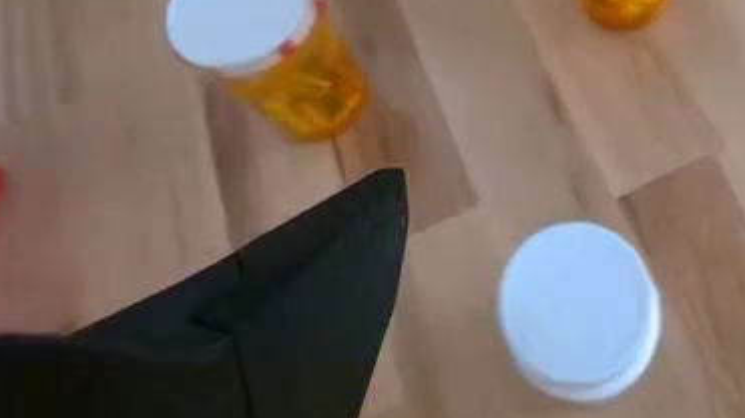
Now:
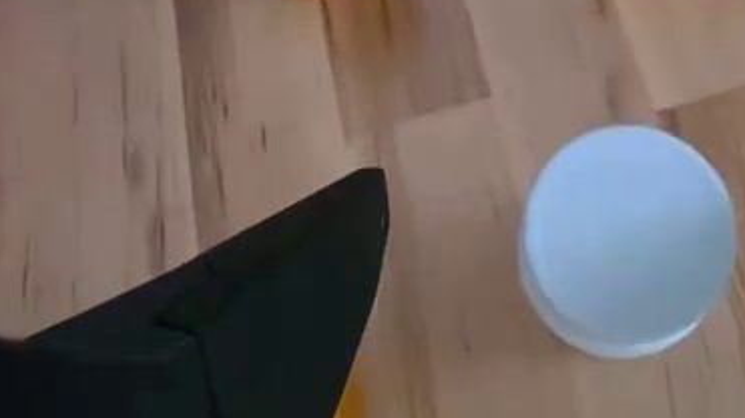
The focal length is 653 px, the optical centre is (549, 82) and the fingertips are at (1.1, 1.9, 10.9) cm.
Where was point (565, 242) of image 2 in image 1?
[530, 315]
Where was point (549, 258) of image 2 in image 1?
[520, 323]
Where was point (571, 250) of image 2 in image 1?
[535, 320]
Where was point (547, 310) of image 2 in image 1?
[535, 376]
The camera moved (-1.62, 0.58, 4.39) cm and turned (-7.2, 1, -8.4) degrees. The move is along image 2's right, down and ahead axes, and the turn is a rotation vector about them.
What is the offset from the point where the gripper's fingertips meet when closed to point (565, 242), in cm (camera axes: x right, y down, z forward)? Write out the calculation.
Same point in image 1: (530, 315)
Lens distortion: small
Without the rotation = (530, 315) rotated by (7.2, -1, 8.4) degrees = (493, 221)
Parallax in x = 493 - 565 = -72 px
Pixels from centre = 493 - 549 = -56 px
Depth = (focal length * move right - pixels from centre * move ahead) / parallax = (653 * (-1.62) - (-56) * 4.39) / (-72) = (-1057.86 - (-245.84)) / (-72) = -812.02 / (-72) = 11.3 cm
Right of the camera = (x - centre x) * depth / focal length = (565 - 549) * 11.3 / 653 = 0.3 cm
Down from the camera = (y - centre y) * depth / focal length = (242 - 82) * 11.3 / 653 = 2.8 cm
Offset = (right, down, depth) - fingertips = (0.3, 2.8, 11.3) - (1.1, 1.9, 10.9) = (-0.8, 0.9, 0.4) cm
Between the fingers? maybe
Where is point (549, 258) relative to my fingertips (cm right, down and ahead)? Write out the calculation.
Same point in image 1: (520, 323)
Lens distortion: small
Without the rotation = (520, 323) rotated by (7.2, -1, 8.4) degrees = (482, 227)
Parallax in x = 482 - 549 = -67 px
Pixels from centre = 482 - 549 = -67 px
Depth = (focal length * move right - pixels from centre * move ahead) / parallax = (653 * (-1.62) - (-67) * 4.39) / (-67) = (-1057.86 - (-294.13)) / (-67) = -763.73 / (-67) = 11.4 cm
Right of the camera = (x - centre x) * depth / focal length = (549 - 549) * 11.4 / 653 = 0.0 cm
Down from the camera = (y - centre y) * depth / focal length = (258 - 82) * 11.4 / 653 = 3.1 cm
Offset = (right, down, depth) - fingertips = (0.0, 3.1, 11.4) - (1.1, 1.9, 10.9) = (-1.1, 1.2, 0.5) cm
Between the fingers? maybe
